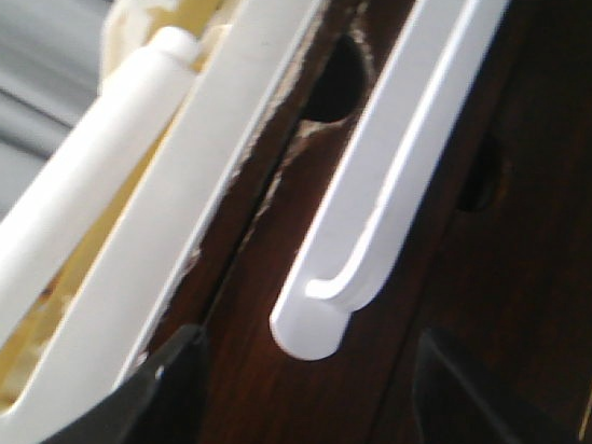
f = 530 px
**From where this photo was taken, how far away is point [404, 325]?**
216 millimetres

**What is the direct line distance between point [169, 252] and the dark wooden cabinet at [526, 191]?**
158 millimetres

**For this image, is the camera closer to the dark wooden cabinet at [526, 191] or not, when compared with point [169, 252]?**
no

**Report the depth value at point [306, 380].**
202 millimetres

**For the log: distance between point [138, 184] and point [476, 3]?**
144 millimetres

**how far is it point [306, 380] to point [558, 281]**
126 millimetres

**Find the distance between point [404, 325] and point [341, 377].**
33 millimetres

